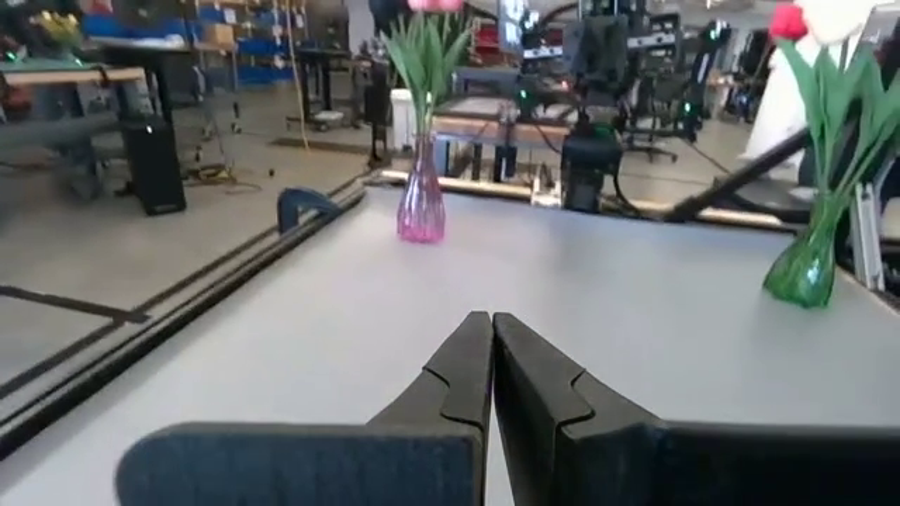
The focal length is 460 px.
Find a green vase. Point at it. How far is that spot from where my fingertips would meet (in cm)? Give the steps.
Where the fingertips would meet: at (495, 336), depth ~ 11.0 cm
Green vase: at (798, 283), depth ~ 52.0 cm
Forward = object depth - fingertip depth = 52.0 - 11.0 = 41.0 cm
Right of the fingertips ~ 38.8 cm
Down from the fingertips ~ 1.1 cm
Total distance = sqrt(forward**2 + right**2 + down**2) = sqrt(41.0**2 + 38.8**2 + 1.1**2) = 56.5 cm
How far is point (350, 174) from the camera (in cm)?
419.8
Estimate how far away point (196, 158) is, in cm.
416.8
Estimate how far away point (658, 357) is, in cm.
41.9
